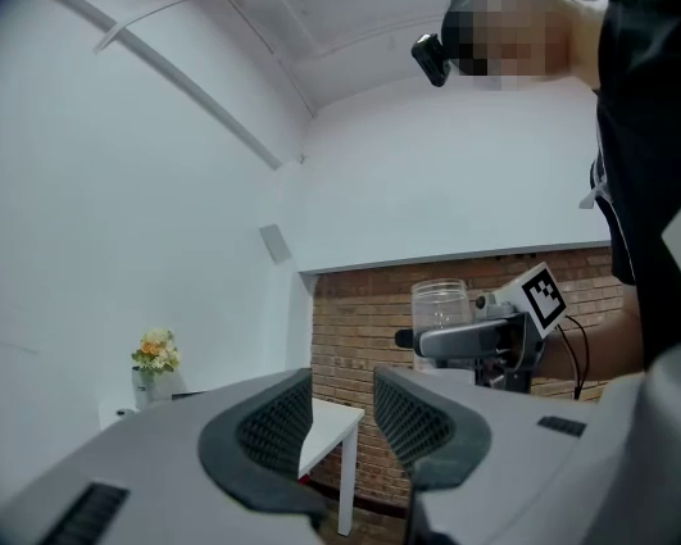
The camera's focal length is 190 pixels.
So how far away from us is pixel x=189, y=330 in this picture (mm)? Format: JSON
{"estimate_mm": 666}
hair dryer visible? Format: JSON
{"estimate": false}
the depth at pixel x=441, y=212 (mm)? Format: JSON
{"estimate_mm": 832}
